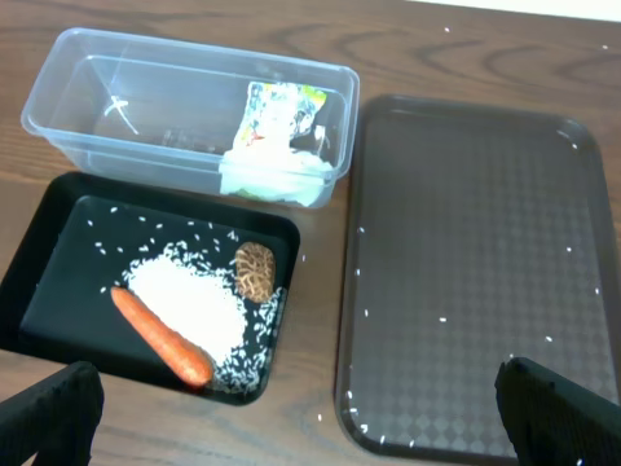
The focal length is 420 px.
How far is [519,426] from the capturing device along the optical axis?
0.290 ft

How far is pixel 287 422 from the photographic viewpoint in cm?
39.9

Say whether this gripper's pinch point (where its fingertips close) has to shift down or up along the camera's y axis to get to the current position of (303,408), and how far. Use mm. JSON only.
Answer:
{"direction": "down", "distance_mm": 135}

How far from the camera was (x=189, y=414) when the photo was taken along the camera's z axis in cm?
39.5

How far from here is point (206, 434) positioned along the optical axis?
390 mm

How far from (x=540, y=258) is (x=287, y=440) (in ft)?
1.100

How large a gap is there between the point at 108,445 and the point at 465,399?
34.3 centimetres

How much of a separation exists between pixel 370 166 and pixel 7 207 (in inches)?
16.38

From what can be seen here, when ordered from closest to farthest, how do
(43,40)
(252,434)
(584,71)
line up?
(252,434) < (43,40) < (584,71)

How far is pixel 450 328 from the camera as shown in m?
0.439

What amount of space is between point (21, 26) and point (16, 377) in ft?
1.507

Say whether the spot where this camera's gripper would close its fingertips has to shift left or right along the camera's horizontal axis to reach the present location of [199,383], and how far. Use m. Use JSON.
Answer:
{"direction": "left", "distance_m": 0.100}

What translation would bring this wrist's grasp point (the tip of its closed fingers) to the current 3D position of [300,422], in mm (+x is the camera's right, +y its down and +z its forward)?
(-6, 147, 304)

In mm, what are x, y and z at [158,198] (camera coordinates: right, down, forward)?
(-164, -37, 448)

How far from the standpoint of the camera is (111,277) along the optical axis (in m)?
0.435

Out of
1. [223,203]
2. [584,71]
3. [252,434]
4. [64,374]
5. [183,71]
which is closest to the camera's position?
[64,374]

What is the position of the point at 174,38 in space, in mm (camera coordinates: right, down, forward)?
(-185, -264, 561)

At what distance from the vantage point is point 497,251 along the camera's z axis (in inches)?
18.67

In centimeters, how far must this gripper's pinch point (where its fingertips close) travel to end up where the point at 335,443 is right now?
34.3

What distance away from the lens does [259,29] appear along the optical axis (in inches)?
22.66

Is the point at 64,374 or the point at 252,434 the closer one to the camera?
the point at 64,374

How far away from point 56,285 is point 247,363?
0.216 m

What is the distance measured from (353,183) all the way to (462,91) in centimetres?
21.0

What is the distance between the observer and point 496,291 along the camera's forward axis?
0.457 meters

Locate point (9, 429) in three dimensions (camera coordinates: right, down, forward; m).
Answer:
(-0.048, 0.031, 0.065)

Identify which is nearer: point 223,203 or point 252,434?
point 252,434

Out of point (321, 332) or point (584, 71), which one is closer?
point (321, 332)
